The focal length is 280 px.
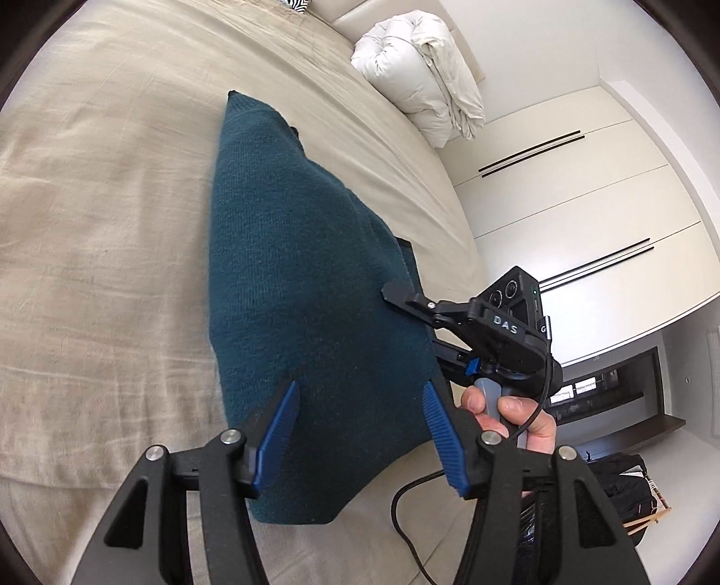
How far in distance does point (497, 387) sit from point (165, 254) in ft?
0.853

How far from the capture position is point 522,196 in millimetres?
1557

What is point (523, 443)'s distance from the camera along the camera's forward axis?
0.185 m

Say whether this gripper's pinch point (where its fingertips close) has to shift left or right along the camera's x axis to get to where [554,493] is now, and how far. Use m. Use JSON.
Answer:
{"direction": "right", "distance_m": 0.055}

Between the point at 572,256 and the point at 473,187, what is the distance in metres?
0.899

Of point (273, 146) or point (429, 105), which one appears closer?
point (273, 146)

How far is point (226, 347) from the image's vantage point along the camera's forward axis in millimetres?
135

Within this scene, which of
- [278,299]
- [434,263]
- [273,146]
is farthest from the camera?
[434,263]

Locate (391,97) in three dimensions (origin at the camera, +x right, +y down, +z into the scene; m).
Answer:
(0.128, -0.857, 0.867)

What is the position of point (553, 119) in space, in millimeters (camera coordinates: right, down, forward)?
(1523, -1505, 1361)

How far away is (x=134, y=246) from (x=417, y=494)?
0.339 meters

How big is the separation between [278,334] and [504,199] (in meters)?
2.002

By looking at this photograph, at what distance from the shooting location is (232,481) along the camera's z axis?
5.5cm

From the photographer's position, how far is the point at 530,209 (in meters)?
1.513

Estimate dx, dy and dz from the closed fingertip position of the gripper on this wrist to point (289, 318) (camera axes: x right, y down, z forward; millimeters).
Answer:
(-38, -30, 17)

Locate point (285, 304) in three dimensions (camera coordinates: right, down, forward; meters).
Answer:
(-0.040, -0.003, 0.147)

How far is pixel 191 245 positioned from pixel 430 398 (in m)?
0.164

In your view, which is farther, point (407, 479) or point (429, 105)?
point (429, 105)

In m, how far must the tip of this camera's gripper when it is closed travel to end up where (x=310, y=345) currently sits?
0.038

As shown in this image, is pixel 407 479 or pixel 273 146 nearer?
pixel 273 146

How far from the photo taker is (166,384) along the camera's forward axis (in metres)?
0.115

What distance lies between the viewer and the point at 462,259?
0.747 metres

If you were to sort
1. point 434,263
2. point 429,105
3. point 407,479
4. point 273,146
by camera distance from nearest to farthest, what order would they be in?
point 273,146 → point 407,479 → point 434,263 → point 429,105

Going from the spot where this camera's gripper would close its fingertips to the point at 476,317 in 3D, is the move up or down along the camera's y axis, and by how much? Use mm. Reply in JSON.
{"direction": "up", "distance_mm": 30}

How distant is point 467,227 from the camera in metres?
1.030

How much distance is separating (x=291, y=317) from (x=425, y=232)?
0.460 metres

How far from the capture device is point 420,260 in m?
0.463
